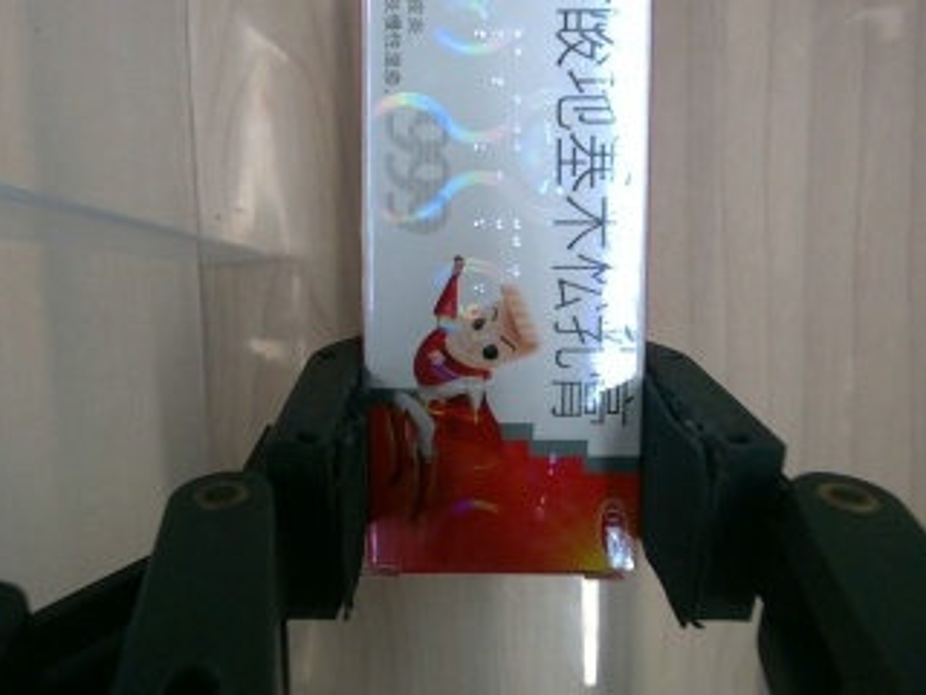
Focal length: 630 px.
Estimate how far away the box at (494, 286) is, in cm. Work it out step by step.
True span ≈ 3.9 cm
Edges: (366, 286), (643, 286)
Span in the image = 643 - 366 = 277 px
Distance from the camera = focal length * true span / span in the image = 630 * 3.9 / 277 = 8.9 cm
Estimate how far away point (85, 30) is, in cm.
13.1
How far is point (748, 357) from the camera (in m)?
0.135
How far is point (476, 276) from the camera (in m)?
0.089
